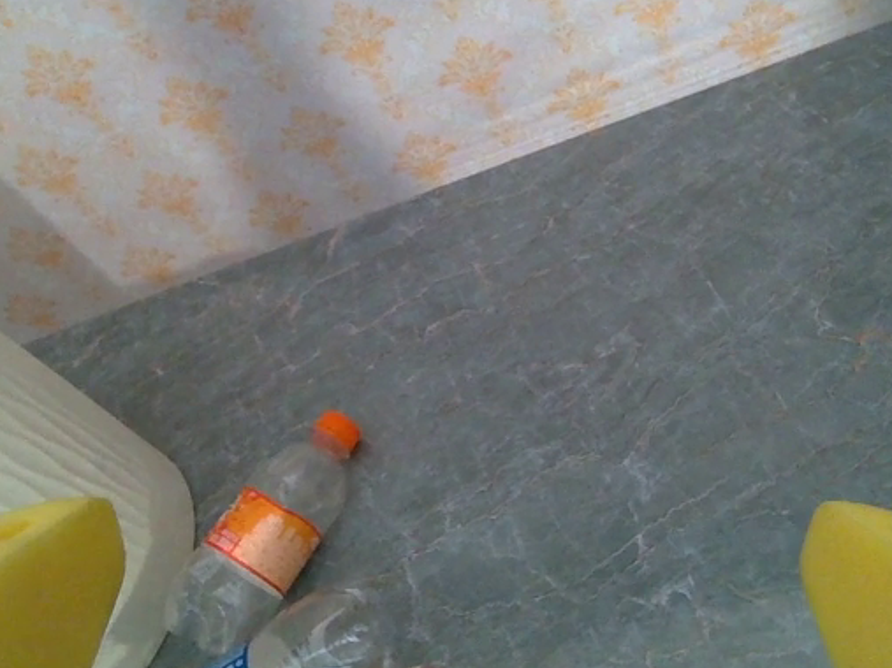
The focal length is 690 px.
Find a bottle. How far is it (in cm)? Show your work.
Position in the image: (236, 577)
Edges: (232, 507), (309, 556)
Span in pixels = √((309 − 232)² + (556 − 507)²) = 91 px
Actual span ≈ 5.5 cm
Distance = focal length × actual span ÷ span in pixels = 690 × 5.5 ÷ 91 = 41.7 cm
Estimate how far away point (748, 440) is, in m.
0.383
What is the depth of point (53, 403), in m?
0.377
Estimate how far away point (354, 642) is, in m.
0.350
